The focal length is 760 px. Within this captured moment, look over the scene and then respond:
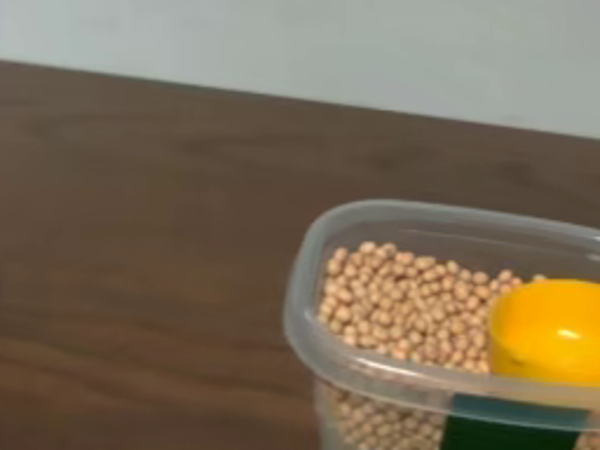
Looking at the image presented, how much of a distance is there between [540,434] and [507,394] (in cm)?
3.1

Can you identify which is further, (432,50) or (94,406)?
(432,50)

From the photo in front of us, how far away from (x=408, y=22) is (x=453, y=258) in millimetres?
295

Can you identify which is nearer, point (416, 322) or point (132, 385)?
point (416, 322)

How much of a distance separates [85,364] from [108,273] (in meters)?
0.070

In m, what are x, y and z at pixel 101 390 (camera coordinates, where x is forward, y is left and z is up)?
(0.337, 0.084, -0.071)

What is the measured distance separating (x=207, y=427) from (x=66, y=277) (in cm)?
12.9

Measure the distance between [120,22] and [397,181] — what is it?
26.0cm

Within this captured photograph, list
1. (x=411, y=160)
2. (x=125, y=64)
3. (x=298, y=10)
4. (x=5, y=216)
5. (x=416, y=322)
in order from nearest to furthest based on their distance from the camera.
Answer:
(x=416, y=322) → (x=5, y=216) → (x=411, y=160) → (x=298, y=10) → (x=125, y=64)

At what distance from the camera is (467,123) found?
23.95 inches

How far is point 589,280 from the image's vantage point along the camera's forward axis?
0.334 metres

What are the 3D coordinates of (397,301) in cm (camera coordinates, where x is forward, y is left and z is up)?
(31.8, -4.2, -3.2)

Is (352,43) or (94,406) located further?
(352,43)

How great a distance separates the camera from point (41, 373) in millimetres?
344

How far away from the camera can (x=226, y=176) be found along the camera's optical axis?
0.502 meters

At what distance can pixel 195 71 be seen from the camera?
2.039 ft

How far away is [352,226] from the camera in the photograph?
332 millimetres

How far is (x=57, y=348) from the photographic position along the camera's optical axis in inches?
14.06

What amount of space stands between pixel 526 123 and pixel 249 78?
229 millimetres

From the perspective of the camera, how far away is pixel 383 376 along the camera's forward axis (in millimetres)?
250

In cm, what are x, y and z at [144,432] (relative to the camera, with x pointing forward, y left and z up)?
(31.7, 6.2, -8.4)

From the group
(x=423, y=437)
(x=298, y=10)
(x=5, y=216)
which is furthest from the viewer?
(x=298, y=10)

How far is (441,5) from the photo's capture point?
0.573 m
